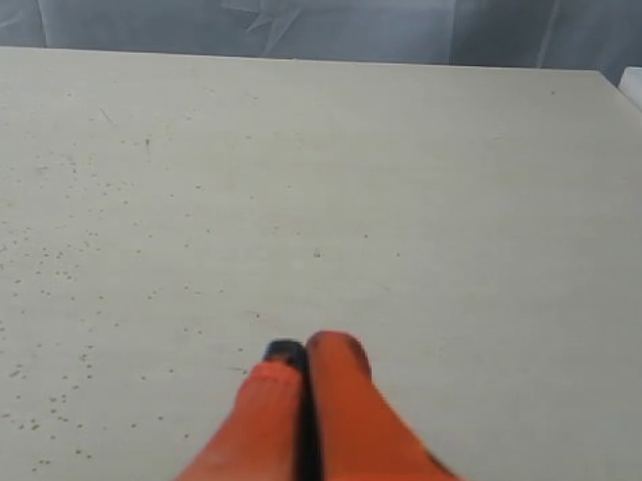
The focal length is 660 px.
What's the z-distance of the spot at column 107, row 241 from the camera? ~41.3 cm
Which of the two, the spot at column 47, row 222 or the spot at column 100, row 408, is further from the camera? the spot at column 47, row 222
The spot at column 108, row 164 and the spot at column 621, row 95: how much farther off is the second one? ~17.1 cm
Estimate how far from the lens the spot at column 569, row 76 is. ~68.1 cm
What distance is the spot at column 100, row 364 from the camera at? ~33.7 cm
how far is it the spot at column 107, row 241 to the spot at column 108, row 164 ~9.2 cm
